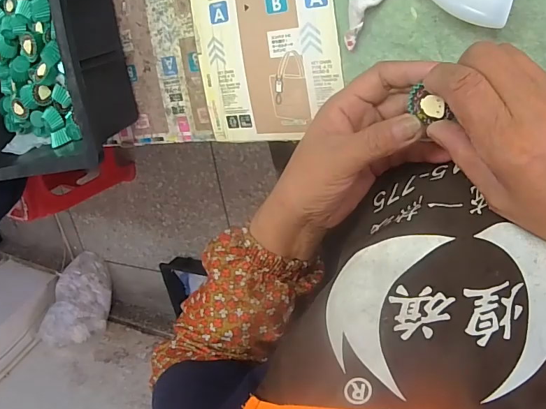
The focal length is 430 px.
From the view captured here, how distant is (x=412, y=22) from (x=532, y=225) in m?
0.18

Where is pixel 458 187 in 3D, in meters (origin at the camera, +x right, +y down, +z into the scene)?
(0.122, -0.011, 0.267)

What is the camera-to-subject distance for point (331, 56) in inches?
13.17

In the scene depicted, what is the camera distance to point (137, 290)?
2.03 m

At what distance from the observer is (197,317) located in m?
0.38

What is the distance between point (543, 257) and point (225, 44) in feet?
1.03

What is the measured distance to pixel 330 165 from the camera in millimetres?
283

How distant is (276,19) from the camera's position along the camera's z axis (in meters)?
0.34

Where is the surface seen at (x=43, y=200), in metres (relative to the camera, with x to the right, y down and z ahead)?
(-0.758, -0.007, 1.269)

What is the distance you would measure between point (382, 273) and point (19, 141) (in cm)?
55.8

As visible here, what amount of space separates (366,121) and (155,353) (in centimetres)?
30.0

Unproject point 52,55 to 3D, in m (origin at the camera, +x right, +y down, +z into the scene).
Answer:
(-0.252, -0.158, 0.414)

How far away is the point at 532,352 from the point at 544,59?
0.21 m

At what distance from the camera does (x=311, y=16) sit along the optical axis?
32.7cm

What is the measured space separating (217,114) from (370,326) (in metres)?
0.26

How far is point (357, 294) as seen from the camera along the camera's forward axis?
0.826 ft

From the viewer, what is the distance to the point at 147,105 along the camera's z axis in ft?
1.49

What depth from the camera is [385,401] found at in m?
0.20
